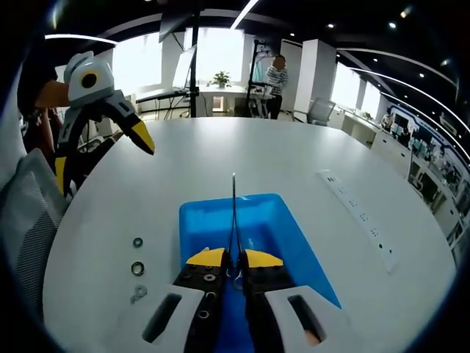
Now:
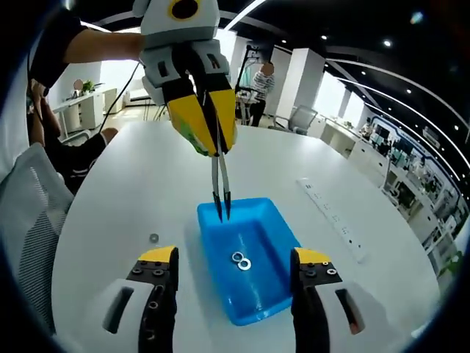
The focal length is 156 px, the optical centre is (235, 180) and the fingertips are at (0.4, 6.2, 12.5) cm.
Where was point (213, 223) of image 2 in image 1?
[197, 224]
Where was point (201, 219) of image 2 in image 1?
[182, 220]
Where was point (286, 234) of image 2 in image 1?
[297, 237]
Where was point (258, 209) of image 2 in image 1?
[264, 207]
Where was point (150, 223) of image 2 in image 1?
[138, 226]
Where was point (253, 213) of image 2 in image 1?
[259, 212]
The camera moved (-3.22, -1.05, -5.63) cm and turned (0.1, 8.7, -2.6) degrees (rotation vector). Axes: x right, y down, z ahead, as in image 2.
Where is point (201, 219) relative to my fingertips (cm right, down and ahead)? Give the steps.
Same point in image 1: (182, 220)
Lens distortion: small
With the camera's turn undone = (182, 220) rotated by (-0.1, -8.7, 2.6) degrees = (152, 220)
Parallax in x = 152 - 201 = -49 px
Pixels from centre = 152 - 235 = -83 px
Depth = (focal length * move right - pixels from centre * move ahead) / parallax = (156 * (-3.22) - (-83) * (-5.63)) / (-49) = (-502.32 - 467.29) / (-49) = -969.61 / (-49) = 19.8 cm
Right of the camera ~ -4.5 cm
Down from the camera ~ 5.2 cm
Offset = (right, down, depth) - fingertips = (-4.5, 5.2, 19.8) - (0.4, 6.2, 12.5) = (-4.9, -1.0, 7.3) cm
Between the fingers? no
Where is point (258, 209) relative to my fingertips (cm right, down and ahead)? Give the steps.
Same point in image 1: (264, 207)
Lens distortion: small
With the camera's turn undone = (264, 207) rotated by (-0.1, -8.7, 2.6) degrees = (239, 208)
Parallax in x = 239 - 258 = -19 px
Pixels from centre = 239 - 235 = 4 px
Depth = (focal length * move right - pixels from centre * move ahead) / parallax = (156 * (-3.22) - 4 * (-5.63)) / (-19) = (-502.32 - (-22.52)) / (-19) = -479.8 / (-19) = 25.3 cm
Right of the camera = (x - centre x) * depth / focal length = (258 - 235) * 25.3 / 156 = 3.7 cm
Down from the camera = (y - centre y) * depth / focal length = (209 - 180) * 25.3 / 156 = 4.7 cm
Offset = (right, down, depth) - fingertips = (3.7, 4.7, 25.3) - (0.4, 6.2, 12.5) = (3.3, -1.5, 12.8) cm
Between the fingers? no
